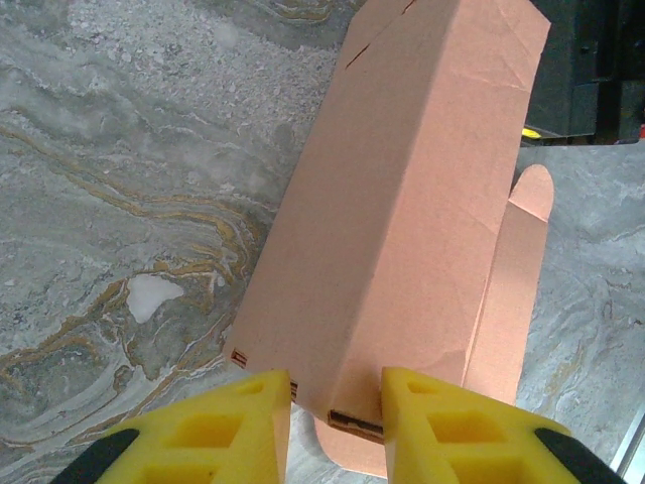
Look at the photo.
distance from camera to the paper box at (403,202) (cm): 10.3
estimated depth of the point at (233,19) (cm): 19.2
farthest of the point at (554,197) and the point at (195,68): point at (554,197)
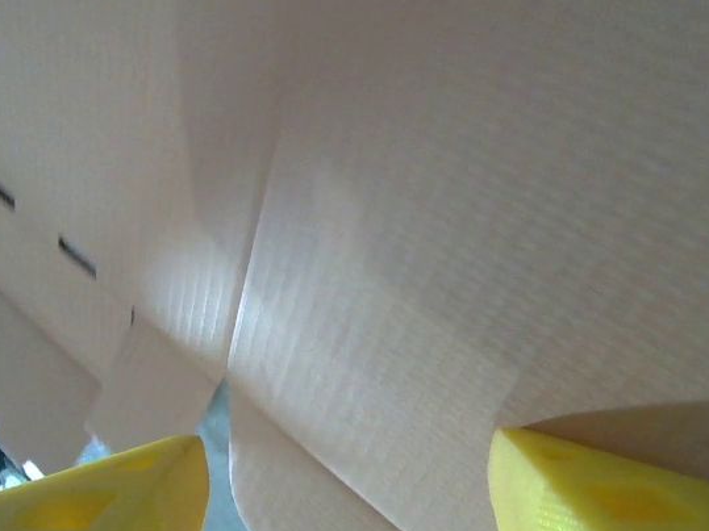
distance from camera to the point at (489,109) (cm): 7.7
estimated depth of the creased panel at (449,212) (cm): 8.6
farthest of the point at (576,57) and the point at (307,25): point at (307,25)
